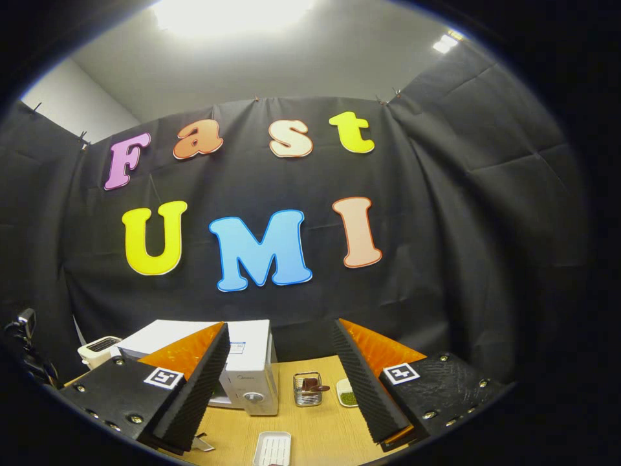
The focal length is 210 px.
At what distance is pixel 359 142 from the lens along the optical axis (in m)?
0.866

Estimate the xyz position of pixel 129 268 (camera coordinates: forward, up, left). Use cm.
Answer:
(56.6, -16.0, 70.0)

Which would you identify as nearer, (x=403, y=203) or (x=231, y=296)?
(x=231, y=296)

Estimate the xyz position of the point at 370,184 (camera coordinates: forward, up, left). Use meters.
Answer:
(0.842, 0.235, -0.264)

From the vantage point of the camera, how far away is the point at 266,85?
1.441 m

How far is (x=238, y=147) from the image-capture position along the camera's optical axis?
2.471 ft

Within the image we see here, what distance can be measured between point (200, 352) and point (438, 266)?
0.911 metres

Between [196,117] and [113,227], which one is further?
[196,117]

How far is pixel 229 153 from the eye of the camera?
74.1cm

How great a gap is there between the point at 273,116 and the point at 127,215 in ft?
2.724

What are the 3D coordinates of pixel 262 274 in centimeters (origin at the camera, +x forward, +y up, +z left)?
(69.6, -16.6, 16.4)

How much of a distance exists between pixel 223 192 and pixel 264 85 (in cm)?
159.2

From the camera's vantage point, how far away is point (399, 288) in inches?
30.02

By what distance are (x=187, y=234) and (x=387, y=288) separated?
800mm

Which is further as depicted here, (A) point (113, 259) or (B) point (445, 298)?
(B) point (445, 298)

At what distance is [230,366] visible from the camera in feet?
1.008

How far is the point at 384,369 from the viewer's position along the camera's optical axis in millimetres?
71

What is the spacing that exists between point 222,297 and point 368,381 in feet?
2.288

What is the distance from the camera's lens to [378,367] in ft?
0.258

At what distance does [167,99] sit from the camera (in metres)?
1.291

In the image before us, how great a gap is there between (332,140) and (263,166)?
0.353 metres
